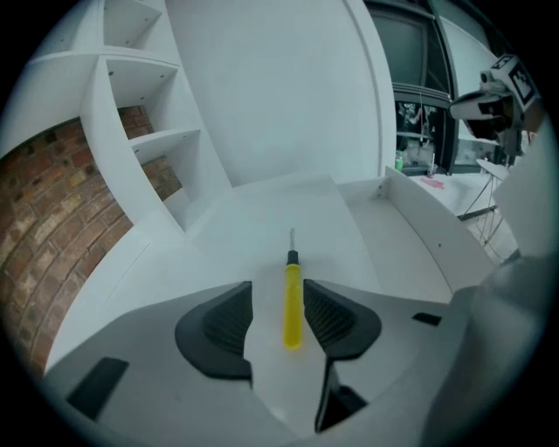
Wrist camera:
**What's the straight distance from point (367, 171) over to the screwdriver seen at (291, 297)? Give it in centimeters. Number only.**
83.3

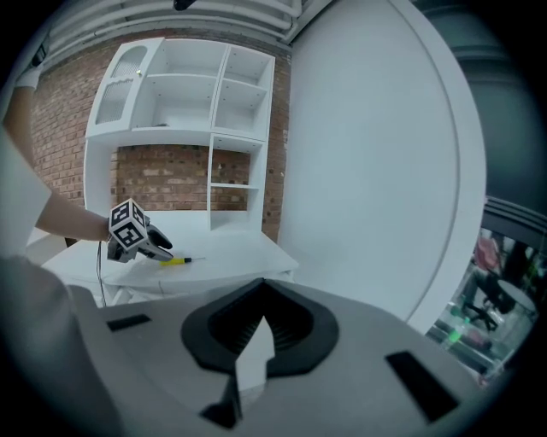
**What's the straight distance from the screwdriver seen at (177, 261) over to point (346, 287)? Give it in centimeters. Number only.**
74.3

